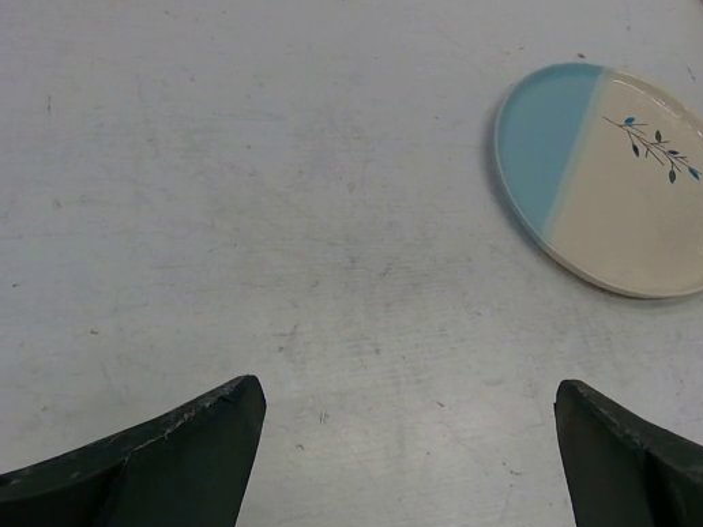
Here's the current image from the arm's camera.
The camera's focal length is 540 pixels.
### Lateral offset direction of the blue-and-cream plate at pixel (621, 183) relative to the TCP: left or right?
Right, that's it.

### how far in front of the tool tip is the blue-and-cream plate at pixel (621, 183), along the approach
Roughly 25.7 cm.

